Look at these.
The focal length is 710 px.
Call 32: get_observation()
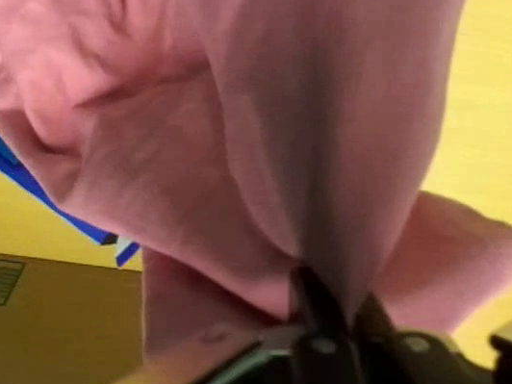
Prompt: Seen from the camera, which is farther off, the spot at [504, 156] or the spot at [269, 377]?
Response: The spot at [504, 156]

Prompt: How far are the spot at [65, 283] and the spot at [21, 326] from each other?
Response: 81 mm

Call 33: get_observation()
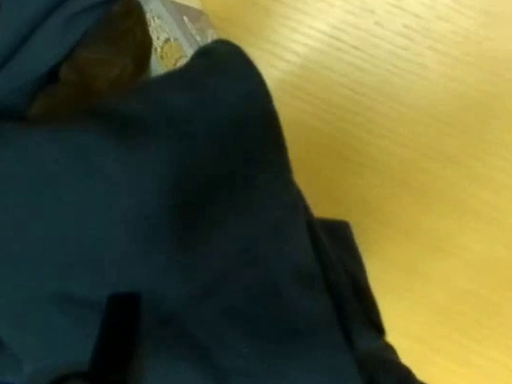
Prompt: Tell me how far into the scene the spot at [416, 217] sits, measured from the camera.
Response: 452 mm

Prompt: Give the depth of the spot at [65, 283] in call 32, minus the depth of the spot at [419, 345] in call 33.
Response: 334 mm

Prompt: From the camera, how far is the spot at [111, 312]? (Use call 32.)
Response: 765 mm

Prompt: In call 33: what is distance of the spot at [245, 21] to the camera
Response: 449 mm

